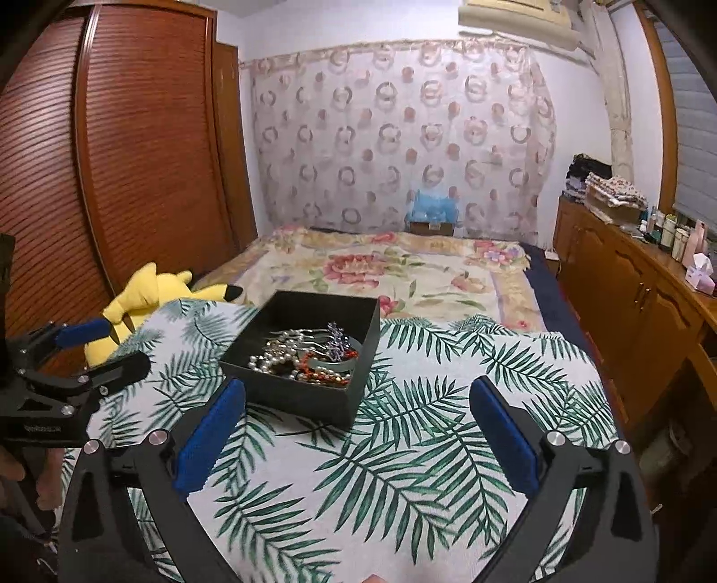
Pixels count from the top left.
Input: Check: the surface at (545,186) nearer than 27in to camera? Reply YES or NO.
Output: NO
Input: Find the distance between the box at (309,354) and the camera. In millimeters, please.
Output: Estimated at 271mm.
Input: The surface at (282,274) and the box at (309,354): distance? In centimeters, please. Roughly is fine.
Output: About 92cm.
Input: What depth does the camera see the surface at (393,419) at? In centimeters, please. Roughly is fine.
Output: I'd say 24cm.
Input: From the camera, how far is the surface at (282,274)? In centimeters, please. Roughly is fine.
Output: 114cm, roughly.
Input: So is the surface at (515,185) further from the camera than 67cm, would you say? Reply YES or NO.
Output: YES
